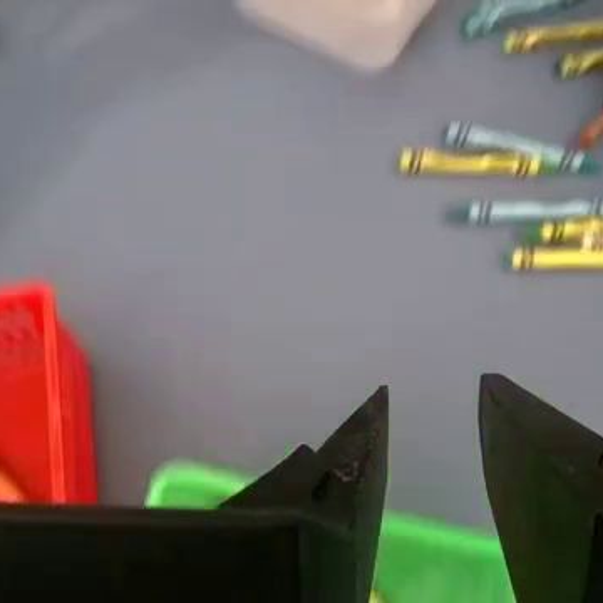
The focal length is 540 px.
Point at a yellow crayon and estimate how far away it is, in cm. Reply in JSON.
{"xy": [422, 159], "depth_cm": 30.1}
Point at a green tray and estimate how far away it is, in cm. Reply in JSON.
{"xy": [441, 566], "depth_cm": 24.0}
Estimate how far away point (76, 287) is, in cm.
27.7
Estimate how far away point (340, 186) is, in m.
0.300
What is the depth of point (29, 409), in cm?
25.5
